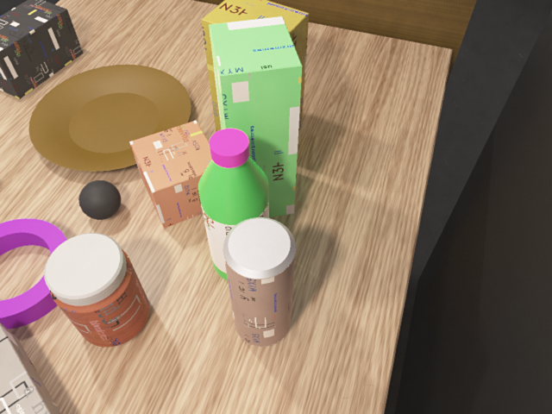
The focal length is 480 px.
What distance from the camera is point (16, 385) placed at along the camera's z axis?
14.73 inches

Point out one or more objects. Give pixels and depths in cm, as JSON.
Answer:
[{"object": "jar", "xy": [97, 289], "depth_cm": 36.1}, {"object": "plate", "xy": [106, 116], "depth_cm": 61.8}, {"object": "can", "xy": [260, 279], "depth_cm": 33.1}, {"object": "ball", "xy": [99, 199], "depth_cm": 49.1}]

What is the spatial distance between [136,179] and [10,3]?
1977 mm

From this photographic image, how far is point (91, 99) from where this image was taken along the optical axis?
0.637m

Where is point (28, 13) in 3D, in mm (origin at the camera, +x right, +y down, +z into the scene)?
(-336, -262, 644)

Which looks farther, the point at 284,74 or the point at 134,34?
the point at 134,34

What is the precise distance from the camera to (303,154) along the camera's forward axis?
0.583 metres

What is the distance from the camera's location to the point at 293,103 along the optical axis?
15.81 inches

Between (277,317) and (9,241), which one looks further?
(9,241)

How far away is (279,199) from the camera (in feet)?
1.646

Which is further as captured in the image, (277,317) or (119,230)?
(119,230)

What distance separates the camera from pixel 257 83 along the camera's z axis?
14.87 inches

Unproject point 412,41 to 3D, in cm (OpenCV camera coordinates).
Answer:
(21.4, -25.8, 74.3)

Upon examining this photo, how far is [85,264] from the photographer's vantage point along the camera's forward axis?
1.229 feet

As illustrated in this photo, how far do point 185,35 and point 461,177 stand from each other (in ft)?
3.351

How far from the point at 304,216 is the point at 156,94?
274 millimetres

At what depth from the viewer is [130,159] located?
0.557 meters

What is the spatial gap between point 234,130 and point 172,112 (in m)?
0.272
